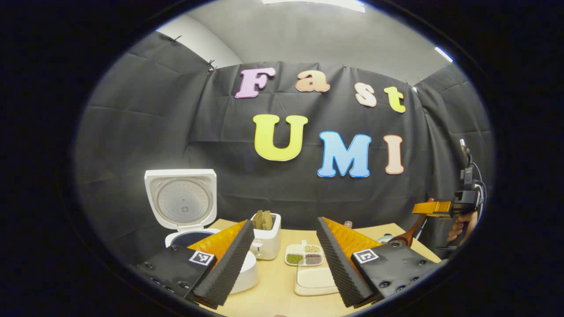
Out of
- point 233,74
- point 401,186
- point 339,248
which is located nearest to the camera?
point 339,248

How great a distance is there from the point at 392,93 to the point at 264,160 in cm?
124.4

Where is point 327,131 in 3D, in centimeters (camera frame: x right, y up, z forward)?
(28.6, 21.4, 86.3)

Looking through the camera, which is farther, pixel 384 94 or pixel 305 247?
pixel 384 94

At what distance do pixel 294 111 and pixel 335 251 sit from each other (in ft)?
3.060

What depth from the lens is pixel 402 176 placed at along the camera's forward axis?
77.1 centimetres

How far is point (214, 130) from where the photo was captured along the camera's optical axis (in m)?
0.911

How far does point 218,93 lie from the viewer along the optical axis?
0.927 metres

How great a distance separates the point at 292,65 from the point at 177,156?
1187 millimetres

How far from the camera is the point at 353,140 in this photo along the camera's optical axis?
32.94 inches

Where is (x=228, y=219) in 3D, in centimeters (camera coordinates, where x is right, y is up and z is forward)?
(-39.7, -48.4, 88.3)

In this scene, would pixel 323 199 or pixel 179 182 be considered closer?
pixel 179 182

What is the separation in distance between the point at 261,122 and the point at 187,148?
0.605 metres

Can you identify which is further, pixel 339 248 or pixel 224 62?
pixel 224 62

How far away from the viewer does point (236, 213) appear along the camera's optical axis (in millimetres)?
880

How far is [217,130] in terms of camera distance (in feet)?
2.987

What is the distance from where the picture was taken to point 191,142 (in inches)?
35.89

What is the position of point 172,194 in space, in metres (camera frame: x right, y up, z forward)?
(-0.353, -0.124, 0.330)

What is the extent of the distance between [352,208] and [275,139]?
29.12 inches

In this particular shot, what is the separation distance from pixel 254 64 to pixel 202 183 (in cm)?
116.0

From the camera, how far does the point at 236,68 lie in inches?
37.10

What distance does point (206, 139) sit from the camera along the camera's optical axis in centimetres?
90.9

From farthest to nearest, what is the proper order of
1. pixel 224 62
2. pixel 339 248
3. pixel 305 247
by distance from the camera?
pixel 224 62, pixel 305 247, pixel 339 248
